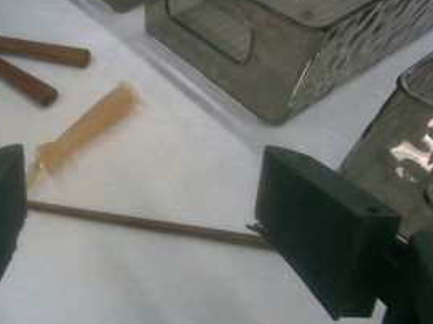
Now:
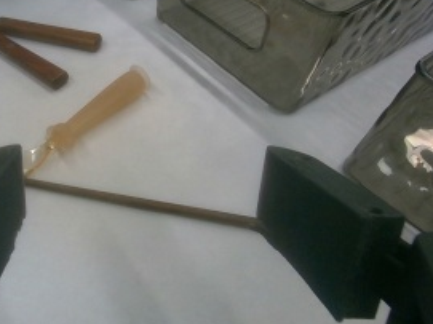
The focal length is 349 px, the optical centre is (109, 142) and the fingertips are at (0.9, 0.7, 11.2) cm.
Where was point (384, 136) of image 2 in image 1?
[371, 148]
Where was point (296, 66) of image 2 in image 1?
[283, 78]
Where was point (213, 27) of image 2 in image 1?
[199, 41]
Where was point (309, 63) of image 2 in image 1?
[295, 76]
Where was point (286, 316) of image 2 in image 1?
out of view
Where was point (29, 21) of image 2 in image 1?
[18, 38]
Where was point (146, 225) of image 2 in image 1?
[138, 243]
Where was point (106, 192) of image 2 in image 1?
[97, 211]
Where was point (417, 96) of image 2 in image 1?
[400, 110]
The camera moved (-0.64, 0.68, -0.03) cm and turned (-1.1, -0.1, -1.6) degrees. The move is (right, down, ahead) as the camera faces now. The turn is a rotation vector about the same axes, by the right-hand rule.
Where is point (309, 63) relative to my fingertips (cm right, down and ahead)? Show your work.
Same point in image 1: (295, 76)
Lens distortion: small, but there's too little parallax to triangulate reliably
Depth by eye ≈ 20.0 cm
Right of the camera = (x - centre x) × depth / focal length = (309 - 109) × 20.0 / 349 = 11.5 cm
Down from the camera = (y - centre y) × depth / focal length = (63 - 142) × 20.0 / 349 = -4.5 cm
Offset = (right, down, depth) - fingertips = (11.5, -4.5, 20.0) - (0.9, 0.7, 11.2) = (10.6, -5.2, 8.8) cm
Would the fingertips close on that exact spot? no
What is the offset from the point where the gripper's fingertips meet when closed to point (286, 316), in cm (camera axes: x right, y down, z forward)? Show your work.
Same point in image 1: out of view, so can't triangulate
Depth by eye ≈ 15.9 cm
Right of the camera ≈ 8.2 cm
Down from the camera ≈ 8.1 cm
Offset = (right, down, depth) - fingertips = (8.2, 8.1, 15.9) - (0.9, 0.7, 11.2) = (7.3, 7.4, 4.7) cm
Would the fingertips close on that exact spot? no
